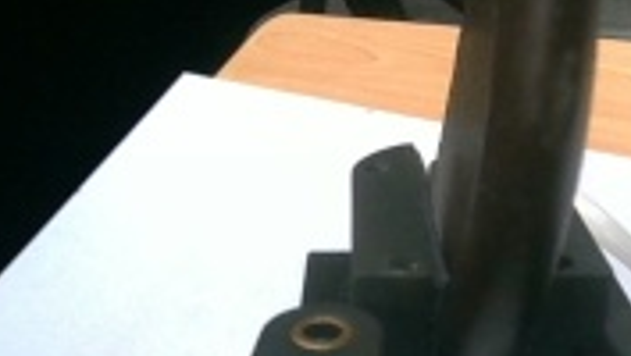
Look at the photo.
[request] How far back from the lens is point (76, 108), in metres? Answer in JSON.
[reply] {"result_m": 1.299}
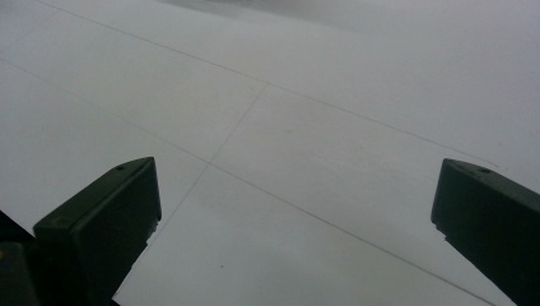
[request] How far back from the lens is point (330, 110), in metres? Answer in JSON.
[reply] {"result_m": 0.233}
